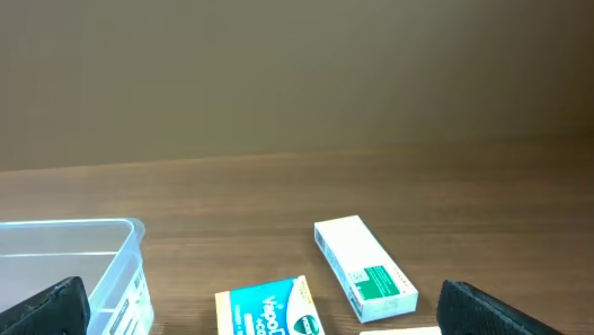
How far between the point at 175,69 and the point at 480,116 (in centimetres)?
50.6

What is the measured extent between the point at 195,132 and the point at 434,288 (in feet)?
1.442

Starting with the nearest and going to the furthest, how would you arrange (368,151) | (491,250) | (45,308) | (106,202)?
(45,308), (491,250), (106,202), (368,151)

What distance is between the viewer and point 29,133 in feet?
1.994

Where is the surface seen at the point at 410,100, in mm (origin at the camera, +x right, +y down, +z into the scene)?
(184, -109, 607)

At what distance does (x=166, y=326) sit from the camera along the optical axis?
31.6 cm

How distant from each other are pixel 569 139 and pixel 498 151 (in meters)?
0.130

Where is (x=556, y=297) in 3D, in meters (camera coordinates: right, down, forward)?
(0.224, 0.112, 0.331)

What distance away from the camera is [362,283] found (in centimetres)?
31.9

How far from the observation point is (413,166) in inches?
22.35

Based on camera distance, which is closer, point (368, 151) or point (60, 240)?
point (60, 240)

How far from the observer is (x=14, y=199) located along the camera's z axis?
0.539 meters

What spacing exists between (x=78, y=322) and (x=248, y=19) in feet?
1.709

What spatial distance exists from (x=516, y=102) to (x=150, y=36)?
1.945 ft

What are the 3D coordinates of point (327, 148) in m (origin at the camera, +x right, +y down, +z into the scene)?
(0.051, -0.033, 0.641)

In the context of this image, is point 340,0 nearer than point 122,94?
Yes

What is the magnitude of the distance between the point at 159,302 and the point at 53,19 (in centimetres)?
46.4

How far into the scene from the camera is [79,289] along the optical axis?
8.7 cm

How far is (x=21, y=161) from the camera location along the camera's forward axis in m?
0.631

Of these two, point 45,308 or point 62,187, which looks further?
point 62,187

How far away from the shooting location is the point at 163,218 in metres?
0.473

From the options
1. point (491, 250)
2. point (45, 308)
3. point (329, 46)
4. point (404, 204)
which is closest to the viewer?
point (45, 308)

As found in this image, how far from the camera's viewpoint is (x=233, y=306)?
0.299 m
